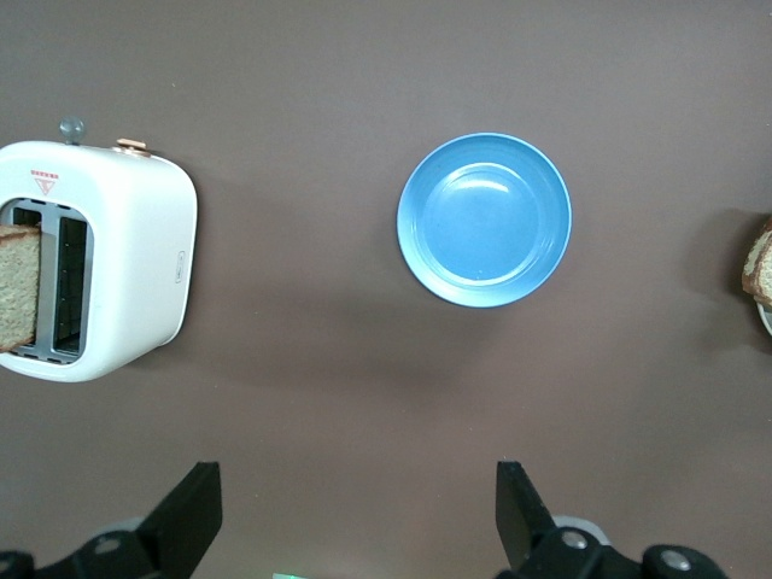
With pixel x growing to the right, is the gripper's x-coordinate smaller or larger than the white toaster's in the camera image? larger
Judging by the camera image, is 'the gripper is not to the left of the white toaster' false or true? true
